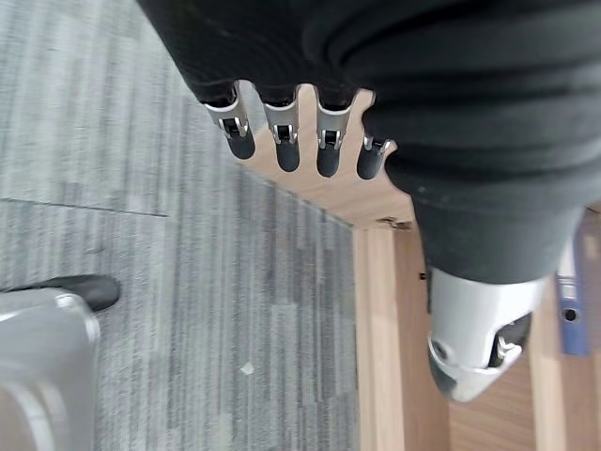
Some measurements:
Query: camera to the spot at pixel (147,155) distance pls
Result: 22.7 in.
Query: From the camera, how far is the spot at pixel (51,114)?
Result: 19.6 in.
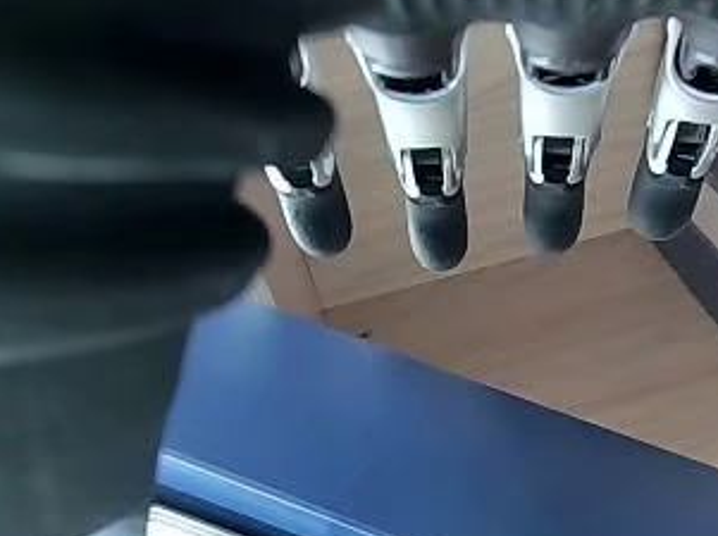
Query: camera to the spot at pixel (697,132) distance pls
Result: 5.9 in.
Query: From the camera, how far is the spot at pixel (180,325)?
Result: 2.5 in.
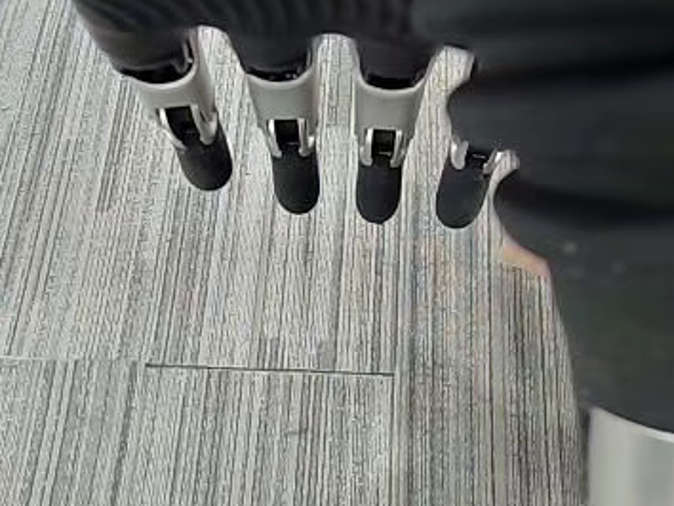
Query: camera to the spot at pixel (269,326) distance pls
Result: 28.5 in.
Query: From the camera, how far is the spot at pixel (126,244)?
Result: 31.0 in.
